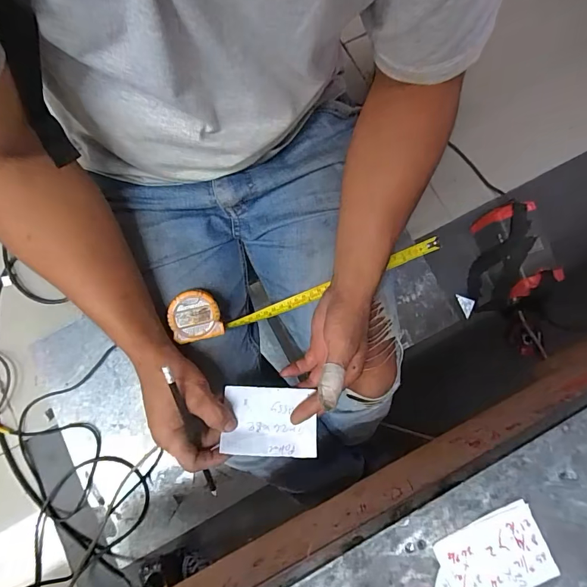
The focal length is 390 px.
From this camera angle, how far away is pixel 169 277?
45.7 cm

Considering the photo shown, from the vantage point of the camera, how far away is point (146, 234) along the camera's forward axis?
45.2cm

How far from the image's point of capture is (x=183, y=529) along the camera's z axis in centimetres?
88.4

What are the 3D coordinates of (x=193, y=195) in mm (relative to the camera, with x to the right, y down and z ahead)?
(-113, -111, 438)

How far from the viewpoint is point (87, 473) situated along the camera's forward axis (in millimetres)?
904

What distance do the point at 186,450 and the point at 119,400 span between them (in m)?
0.639

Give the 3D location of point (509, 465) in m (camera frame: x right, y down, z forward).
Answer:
(0.159, 0.127, 0.286)

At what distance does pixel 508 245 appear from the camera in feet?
2.966

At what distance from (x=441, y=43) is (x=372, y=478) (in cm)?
39.8

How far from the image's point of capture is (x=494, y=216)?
37.51 inches

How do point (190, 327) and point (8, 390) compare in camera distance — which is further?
point (8, 390)

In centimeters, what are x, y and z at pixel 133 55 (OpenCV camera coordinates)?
(-11.5, -17.2, 28.0)

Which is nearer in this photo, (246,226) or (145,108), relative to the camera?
(145,108)

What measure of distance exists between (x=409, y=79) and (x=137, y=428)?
0.905m

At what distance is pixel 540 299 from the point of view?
0.971 meters

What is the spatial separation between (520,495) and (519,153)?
2.101 metres

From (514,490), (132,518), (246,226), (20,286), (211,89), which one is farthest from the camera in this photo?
(20,286)

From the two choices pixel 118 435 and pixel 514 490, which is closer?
pixel 514 490

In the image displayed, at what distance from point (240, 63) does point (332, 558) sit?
383 mm

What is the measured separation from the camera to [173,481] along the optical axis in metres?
0.900

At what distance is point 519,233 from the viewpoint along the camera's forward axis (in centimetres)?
89.5

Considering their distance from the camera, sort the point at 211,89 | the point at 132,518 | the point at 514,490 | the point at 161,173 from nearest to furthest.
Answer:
1. the point at 514,490
2. the point at 211,89
3. the point at 161,173
4. the point at 132,518

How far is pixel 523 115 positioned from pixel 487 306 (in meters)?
1.472
